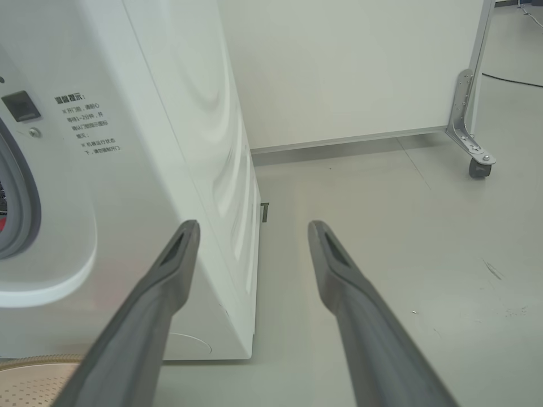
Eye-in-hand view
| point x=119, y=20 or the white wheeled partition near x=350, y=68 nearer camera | point x=119, y=20 |
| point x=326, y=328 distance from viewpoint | 20.0 in |
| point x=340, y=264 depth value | 3.5 in |
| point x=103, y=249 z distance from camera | 10.5 in |
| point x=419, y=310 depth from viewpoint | 20.2 in |
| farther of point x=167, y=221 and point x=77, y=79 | point x=167, y=221 |
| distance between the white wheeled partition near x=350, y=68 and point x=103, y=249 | 29.1 in |
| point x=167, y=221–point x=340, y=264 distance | 7.7 in |
